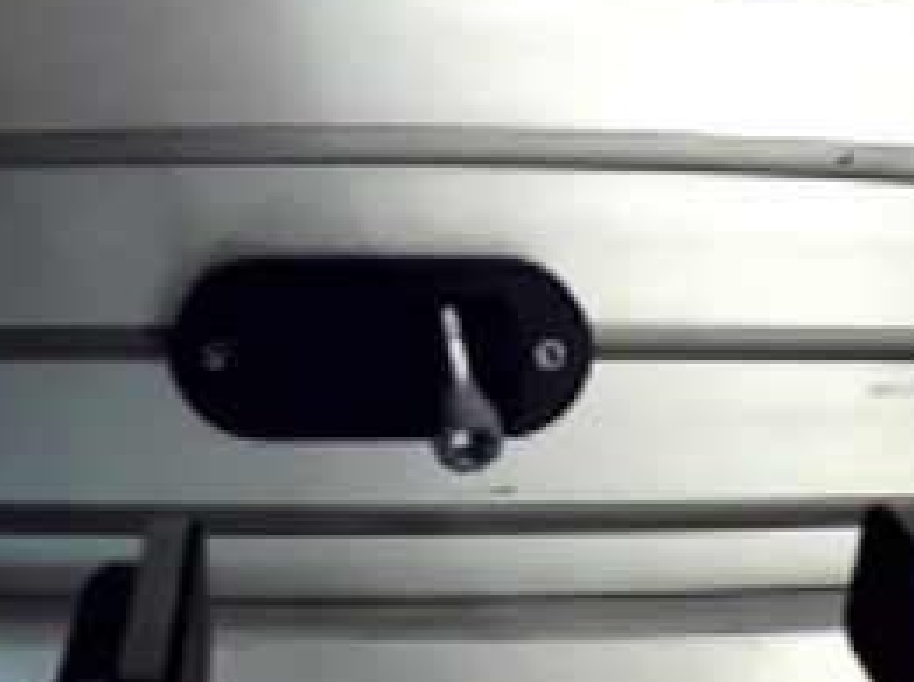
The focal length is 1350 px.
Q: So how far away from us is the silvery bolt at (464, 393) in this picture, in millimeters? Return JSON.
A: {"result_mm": 297}
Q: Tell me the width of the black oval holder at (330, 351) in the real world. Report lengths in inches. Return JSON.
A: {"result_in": 1.7}
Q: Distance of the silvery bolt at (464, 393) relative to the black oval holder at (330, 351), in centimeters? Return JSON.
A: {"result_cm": 4.0}
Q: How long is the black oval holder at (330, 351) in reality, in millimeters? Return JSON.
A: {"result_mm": 104}
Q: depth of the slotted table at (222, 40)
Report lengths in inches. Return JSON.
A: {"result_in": 12.3}
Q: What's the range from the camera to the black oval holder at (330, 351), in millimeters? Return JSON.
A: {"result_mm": 323}
